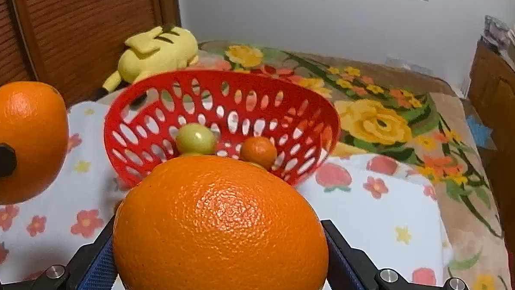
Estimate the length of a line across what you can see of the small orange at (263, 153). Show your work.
Physical span ≈ 4.5 cm
Endpoints: (242, 144), (276, 158)
Apparent span = sqrt((276 - 242)^2 + (158 - 144)^2) = 37 px
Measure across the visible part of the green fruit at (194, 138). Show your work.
Physical span ≈ 5.3 cm
Endpoints: (175, 138), (217, 138)
Apparent span = 217 - 175 = 42 px
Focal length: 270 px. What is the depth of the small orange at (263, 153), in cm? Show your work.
Distance from the camera = focal length * physical span / apparent span = 270 * 4.5 / 37 = 32.8 cm
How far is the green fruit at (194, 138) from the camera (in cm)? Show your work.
Distance from the camera = focal length * physical span / apparent span = 270 * 5.3 / 42 = 34.1 cm
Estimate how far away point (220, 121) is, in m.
0.375
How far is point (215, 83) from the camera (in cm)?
36.8
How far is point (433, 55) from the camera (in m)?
1.459
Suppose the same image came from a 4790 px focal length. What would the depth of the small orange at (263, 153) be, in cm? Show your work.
Distance from the camera = focal length * physical span / apparent span = 4790 * 4.5 / 37 = 582.6 cm
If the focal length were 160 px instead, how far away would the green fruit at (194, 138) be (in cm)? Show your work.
Distance from the camera = focal length * physical span / apparent span = 160 * 5.3 / 42 = 20.2 cm
